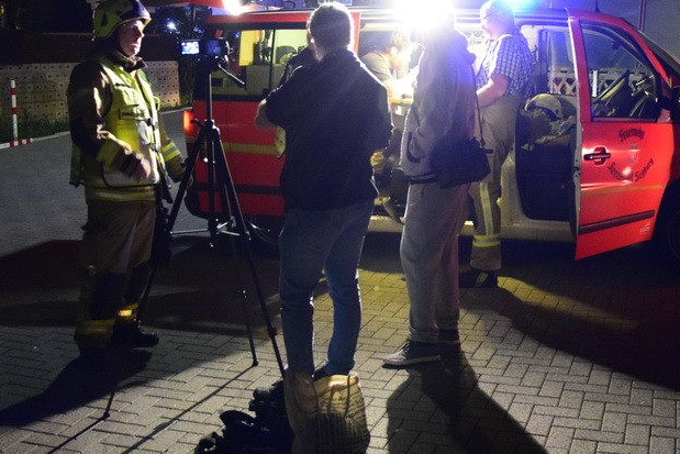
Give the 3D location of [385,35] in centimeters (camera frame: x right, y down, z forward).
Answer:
(38, -160, 833)

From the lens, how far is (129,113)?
5.80m

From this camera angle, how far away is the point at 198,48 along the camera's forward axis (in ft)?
18.6

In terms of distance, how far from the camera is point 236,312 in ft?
23.1

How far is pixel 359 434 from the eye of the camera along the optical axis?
4.22 metres

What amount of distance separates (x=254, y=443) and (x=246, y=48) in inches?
186

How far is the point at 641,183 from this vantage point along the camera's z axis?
7359 millimetres

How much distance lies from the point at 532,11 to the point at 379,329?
2789 millimetres

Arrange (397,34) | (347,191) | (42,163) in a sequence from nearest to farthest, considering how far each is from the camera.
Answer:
(347,191)
(397,34)
(42,163)

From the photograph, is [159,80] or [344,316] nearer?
[344,316]

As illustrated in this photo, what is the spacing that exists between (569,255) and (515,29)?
251cm

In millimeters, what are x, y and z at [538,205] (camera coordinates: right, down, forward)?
(1562, -172, 7815)

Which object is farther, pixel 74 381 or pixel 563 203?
pixel 563 203

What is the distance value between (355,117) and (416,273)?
1532mm

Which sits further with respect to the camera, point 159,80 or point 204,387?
point 159,80

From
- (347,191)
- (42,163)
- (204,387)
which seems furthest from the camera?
(42,163)

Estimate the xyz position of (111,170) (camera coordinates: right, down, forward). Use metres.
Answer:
(-1.29, -0.32, 5.73)

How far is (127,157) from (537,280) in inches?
142

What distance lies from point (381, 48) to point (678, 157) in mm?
2443

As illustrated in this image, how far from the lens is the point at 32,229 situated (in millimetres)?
10173

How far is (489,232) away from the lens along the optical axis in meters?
7.35

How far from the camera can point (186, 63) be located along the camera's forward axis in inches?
997

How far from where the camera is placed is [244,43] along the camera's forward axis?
8393 millimetres
